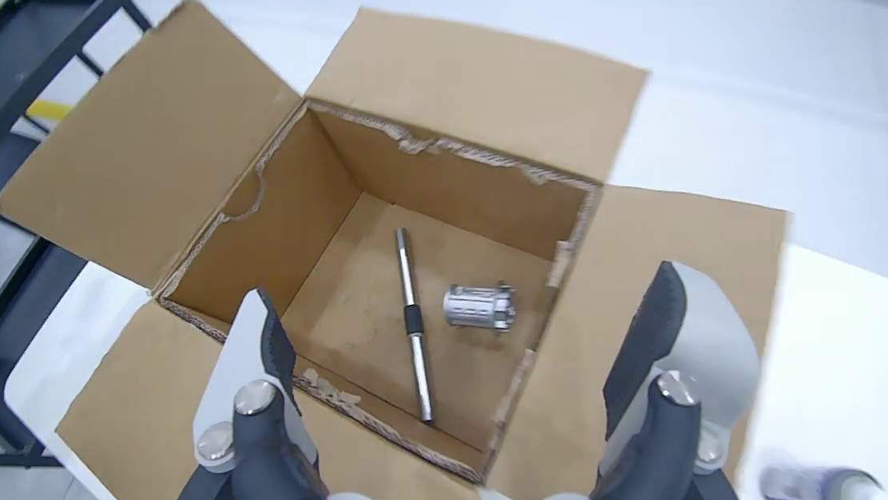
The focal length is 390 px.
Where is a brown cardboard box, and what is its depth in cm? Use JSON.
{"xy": [487, 84], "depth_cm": 35.8}
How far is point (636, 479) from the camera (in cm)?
6.9
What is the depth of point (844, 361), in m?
0.373
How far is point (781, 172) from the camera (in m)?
1.132
